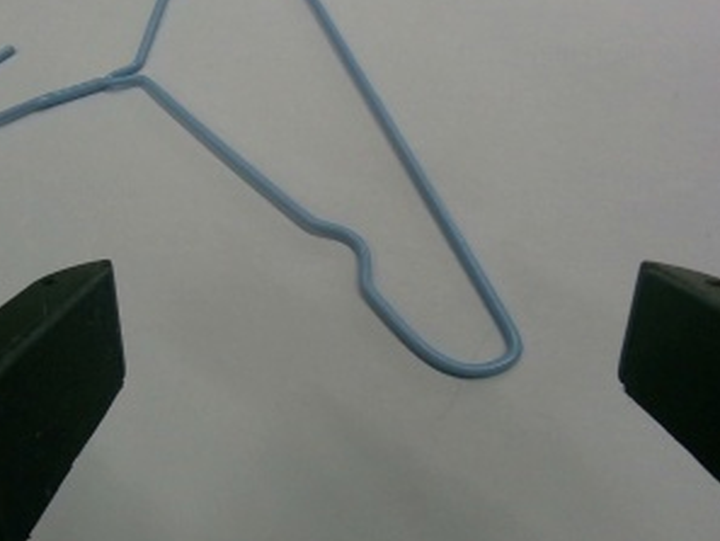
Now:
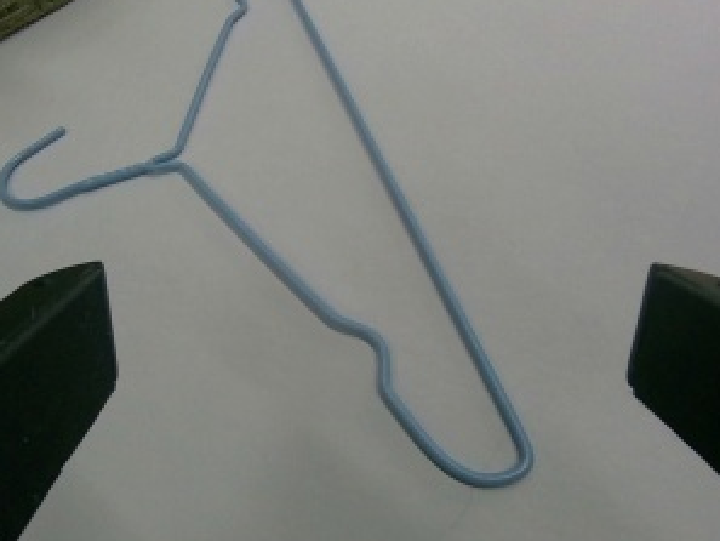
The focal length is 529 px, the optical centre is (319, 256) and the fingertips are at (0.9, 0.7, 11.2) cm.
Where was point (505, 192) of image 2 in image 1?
[487, 95]
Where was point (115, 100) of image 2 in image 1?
[67, 17]
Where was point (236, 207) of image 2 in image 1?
[203, 119]
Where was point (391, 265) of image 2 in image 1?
[369, 168]
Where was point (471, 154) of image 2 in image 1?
[451, 59]
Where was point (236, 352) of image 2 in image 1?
[209, 261]
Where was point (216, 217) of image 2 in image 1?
[183, 129]
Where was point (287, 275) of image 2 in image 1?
[260, 182]
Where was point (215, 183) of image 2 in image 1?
[180, 96]
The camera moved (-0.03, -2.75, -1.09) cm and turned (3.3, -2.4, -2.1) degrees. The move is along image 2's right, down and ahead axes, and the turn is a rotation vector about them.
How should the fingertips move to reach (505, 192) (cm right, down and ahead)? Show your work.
Same point in image 1: (487, 95)
Lens distortion: small
Without the rotation = (487, 95) rotated by (-3.3, 2.4, 2.1) degrees = (514, 132)
Shift in y = 132 - 192 = -60 px
Pixels from centre = 132 - 256 = -124 px
Depth = (focal length · move down - pixels from centre · move ahead) / shift = (529 · (-2.75) - (-124) · (-1.09)) / (-60) = (-1454.75 - 135.16) / (-60) = -1589.91 / (-60) = 26.5 cm
Right of the camera = (x - centre x) · depth / focal length = (505 - 319) · 26.5 / 529 = 9.3 cm
Down from the camera = (y - centre y) · depth / focal length = (192 - 256) · 26.5 / 529 = -3.2 cm
Offset = (right, down, depth) - fingertips = (9.3, -3.2, 26.5) - (0.9, 0.7, 11.2) = (8.4, -3.9, 15.3) cm
If I closed now, would that point be between the fingertips? no
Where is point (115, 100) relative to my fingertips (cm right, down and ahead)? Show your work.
Same point in image 1: (67, 17)
Lens distortion: small
Without the rotation = (67, 17) rotated by (-3.3, 2.4, 2.1) degrees = (107, 49)
Shift in y = 49 - 100 = -51 px
Pixels from centre = 49 - 256 = -207 px
Depth = (focal length · move down - pixels from centre · move ahead) / shift = (529 · (-2.75) - (-207) · (-1.09)) / (-51) = (-1454.75 - 225.63) / (-51) = -1680.38 / (-51) = 32.9 cm
Right of the camera = (x - centre x) · depth / focal length = (115 - 319) · 32.9 / 529 = -12.7 cm
Down from the camera = (y - centre y) · depth / focal length = (100 - 256) · 32.9 / 529 = -9.7 cm
Offset = (right, down, depth) - fingertips = (-12.7, -9.7, 32.9) - (0.9, 0.7, 11.2) = (-13.6, -10.4, 21.7) cm
If I closed now, would that point be between the fingertips? no
